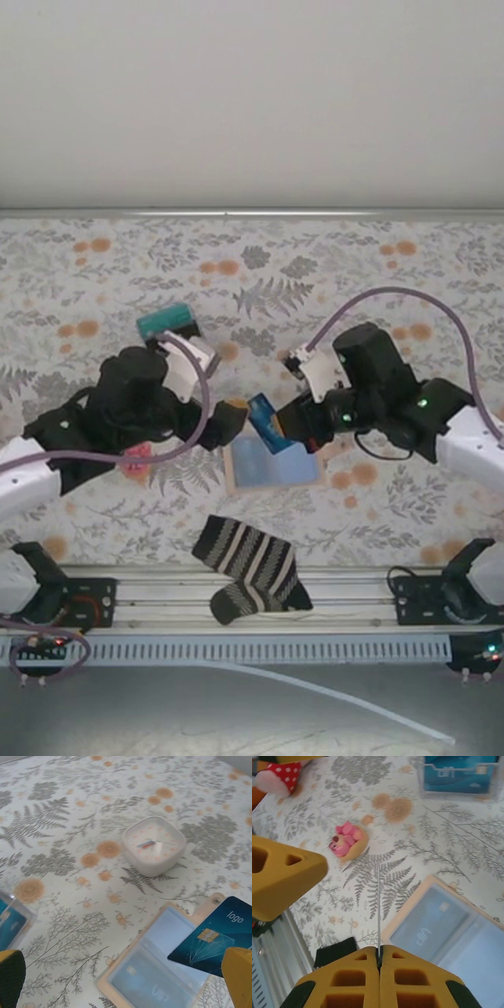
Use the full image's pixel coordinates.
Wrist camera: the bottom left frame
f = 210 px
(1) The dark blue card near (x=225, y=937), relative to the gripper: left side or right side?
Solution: right
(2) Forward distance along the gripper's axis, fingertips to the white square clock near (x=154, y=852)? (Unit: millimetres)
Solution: 251 millimetres
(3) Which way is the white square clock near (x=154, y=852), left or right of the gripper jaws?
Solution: right
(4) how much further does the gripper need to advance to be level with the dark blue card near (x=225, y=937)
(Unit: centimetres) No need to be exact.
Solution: 3 centimetres
